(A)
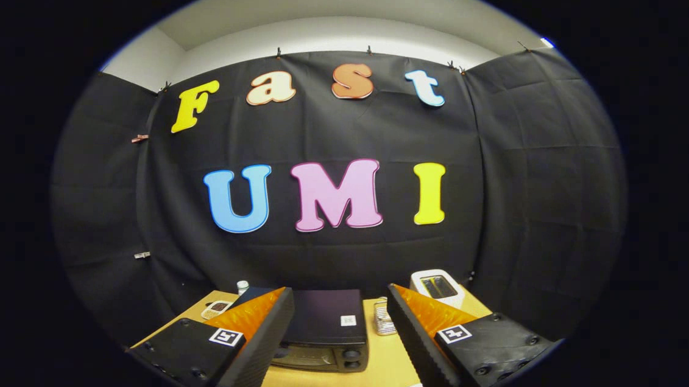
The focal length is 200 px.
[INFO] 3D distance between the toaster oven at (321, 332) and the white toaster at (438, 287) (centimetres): 37.5
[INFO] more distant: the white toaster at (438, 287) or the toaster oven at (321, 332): white toaster
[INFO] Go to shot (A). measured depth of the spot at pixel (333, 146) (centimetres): 79.5
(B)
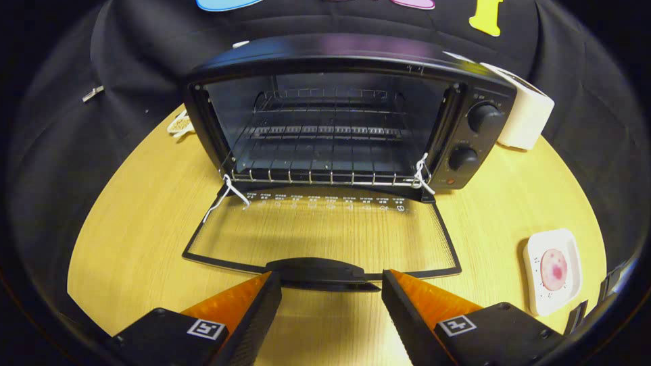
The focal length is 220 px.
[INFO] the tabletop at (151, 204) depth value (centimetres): 30.2
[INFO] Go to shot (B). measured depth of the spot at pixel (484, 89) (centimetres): 15.3
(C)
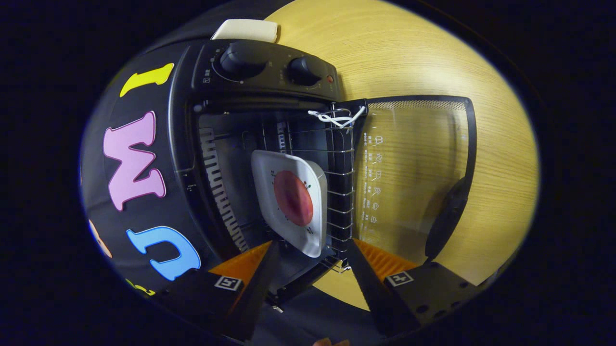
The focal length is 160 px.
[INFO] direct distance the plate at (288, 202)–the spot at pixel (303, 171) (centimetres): 6.0
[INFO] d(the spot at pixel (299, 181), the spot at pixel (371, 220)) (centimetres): 14.0
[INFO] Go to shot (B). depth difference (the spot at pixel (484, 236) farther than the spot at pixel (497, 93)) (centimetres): 8.4
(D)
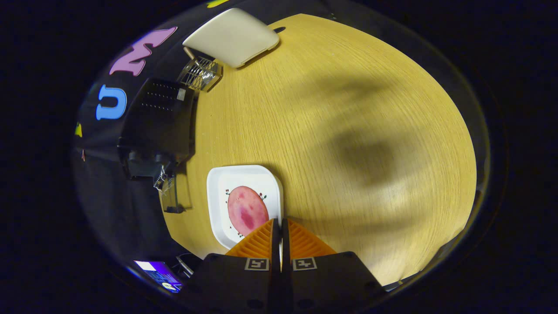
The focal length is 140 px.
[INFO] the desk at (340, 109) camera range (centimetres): 13.6
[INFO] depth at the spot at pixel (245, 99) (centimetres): 21.0
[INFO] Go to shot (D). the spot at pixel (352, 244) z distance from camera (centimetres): 12.1
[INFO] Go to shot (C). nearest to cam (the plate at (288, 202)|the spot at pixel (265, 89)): spot at pixel (265, 89)
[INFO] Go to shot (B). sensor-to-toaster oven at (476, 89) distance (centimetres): 15.5
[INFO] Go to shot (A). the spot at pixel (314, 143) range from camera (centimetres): 79.2
